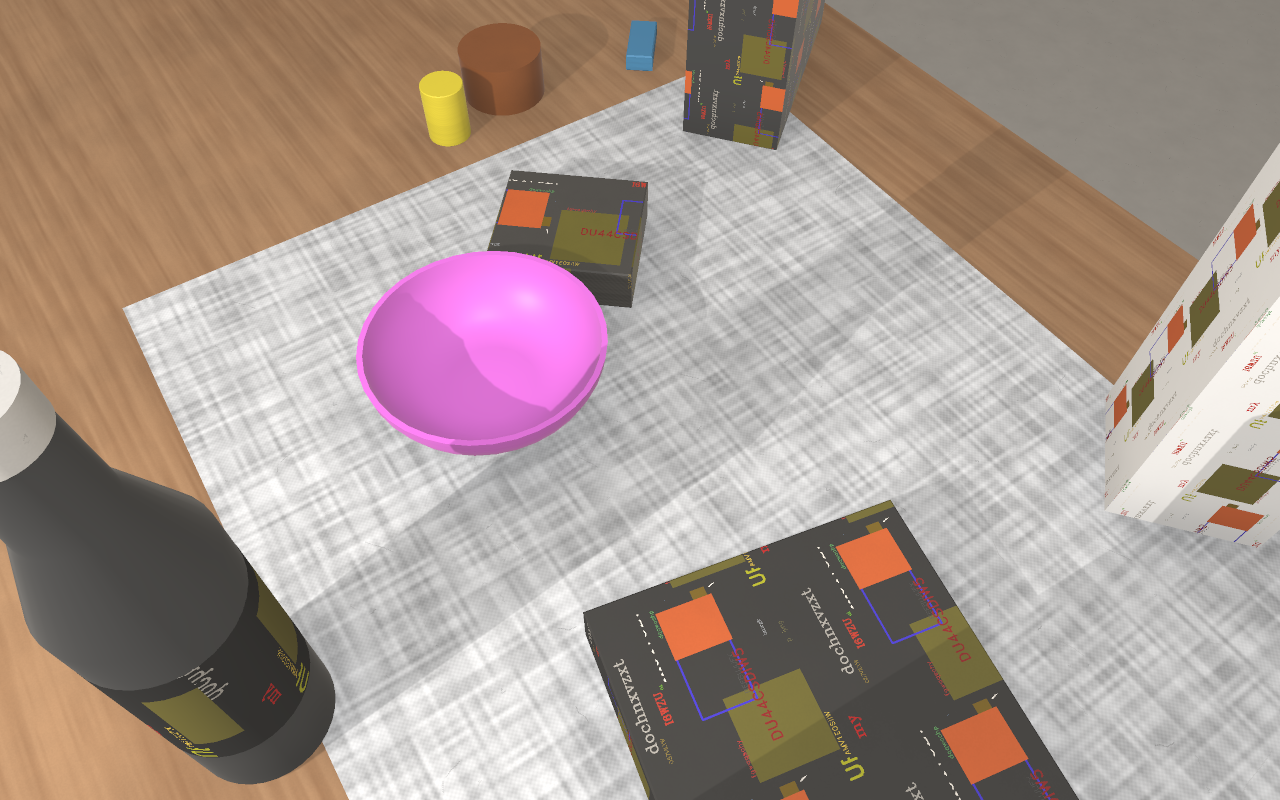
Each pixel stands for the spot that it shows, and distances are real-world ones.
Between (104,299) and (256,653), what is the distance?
1.043ft

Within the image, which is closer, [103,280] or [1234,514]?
[1234,514]

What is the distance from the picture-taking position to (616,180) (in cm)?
56.7

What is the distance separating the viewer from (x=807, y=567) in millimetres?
422

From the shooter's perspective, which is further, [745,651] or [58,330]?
[58,330]

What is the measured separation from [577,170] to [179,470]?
0.296m

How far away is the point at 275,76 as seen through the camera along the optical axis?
2.207ft

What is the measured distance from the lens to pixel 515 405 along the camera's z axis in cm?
50.0

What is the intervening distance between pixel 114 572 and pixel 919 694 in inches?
11.69

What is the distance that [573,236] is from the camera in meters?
0.539

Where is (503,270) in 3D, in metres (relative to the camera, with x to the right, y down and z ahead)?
(-0.075, -0.071, 0.522)

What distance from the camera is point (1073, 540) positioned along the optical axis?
45.9cm

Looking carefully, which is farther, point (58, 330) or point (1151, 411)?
point (58, 330)

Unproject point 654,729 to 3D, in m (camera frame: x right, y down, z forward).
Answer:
(0.006, 0.131, 0.380)

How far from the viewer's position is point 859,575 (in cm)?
42.0

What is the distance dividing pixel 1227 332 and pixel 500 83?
1.470 feet

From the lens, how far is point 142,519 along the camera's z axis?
0.273 meters

